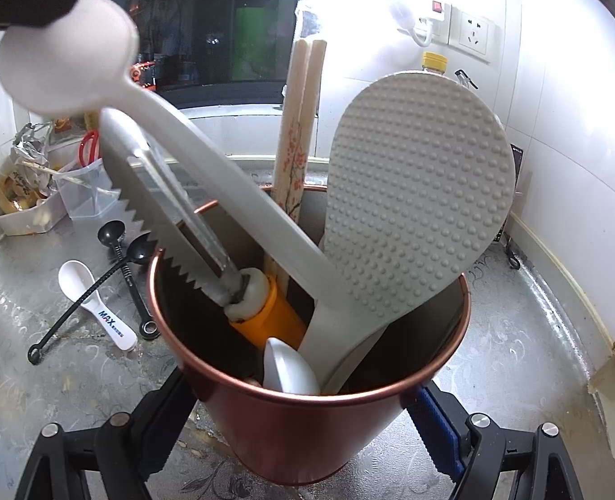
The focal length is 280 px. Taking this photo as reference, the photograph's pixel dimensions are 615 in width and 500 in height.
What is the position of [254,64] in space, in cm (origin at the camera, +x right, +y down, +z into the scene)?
(-9.5, -36.0, 44.0)

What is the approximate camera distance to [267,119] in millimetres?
395

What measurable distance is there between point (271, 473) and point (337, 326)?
93mm

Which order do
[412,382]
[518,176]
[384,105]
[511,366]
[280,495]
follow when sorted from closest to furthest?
[412,382] < [384,105] < [280,495] < [511,366] < [518,176]

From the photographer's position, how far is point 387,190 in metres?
0.080

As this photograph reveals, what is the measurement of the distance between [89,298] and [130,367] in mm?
101

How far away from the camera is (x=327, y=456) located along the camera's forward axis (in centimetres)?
8.1

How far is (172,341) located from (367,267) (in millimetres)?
60

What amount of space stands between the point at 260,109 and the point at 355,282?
42.6cm

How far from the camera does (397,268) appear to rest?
80 millimetres

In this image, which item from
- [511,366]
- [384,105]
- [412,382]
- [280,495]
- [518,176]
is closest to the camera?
[412,382]

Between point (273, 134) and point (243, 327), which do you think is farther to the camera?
point (273, 134)

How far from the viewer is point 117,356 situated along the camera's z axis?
178mm

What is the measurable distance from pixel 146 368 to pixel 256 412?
0.173 metres

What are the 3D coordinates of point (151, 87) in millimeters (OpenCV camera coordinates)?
(-269, -300, 372)

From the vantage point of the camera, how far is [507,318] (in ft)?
0.824

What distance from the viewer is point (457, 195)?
6.5 cm

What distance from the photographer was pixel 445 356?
6.0cm

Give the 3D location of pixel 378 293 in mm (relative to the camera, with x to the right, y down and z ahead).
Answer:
(22, 13, 83)

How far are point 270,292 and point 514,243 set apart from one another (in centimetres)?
44.6

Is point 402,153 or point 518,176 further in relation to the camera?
point 518,176

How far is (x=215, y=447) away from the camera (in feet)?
0.445

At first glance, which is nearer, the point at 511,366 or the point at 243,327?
the point at 243,327
